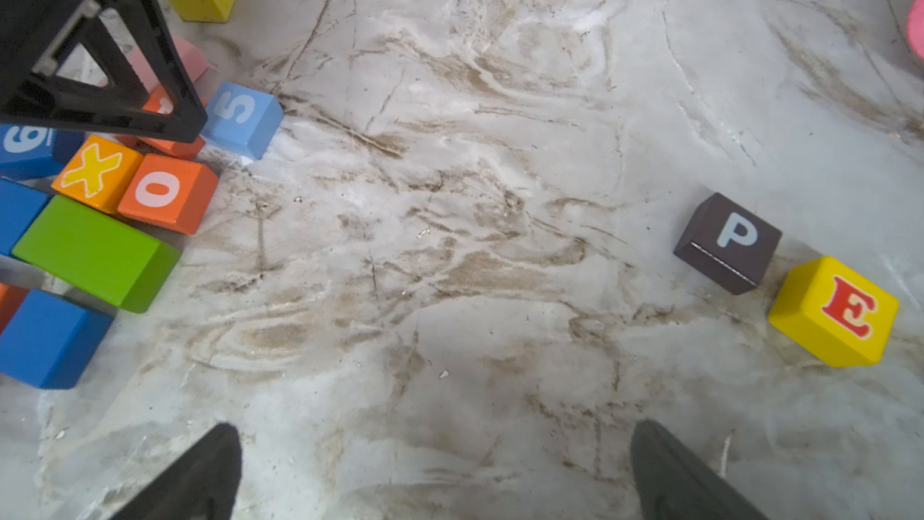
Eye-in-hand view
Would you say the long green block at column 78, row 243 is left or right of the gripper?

left

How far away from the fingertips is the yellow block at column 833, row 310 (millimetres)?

164 mm

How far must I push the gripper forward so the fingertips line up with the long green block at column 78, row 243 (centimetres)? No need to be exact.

9 cm

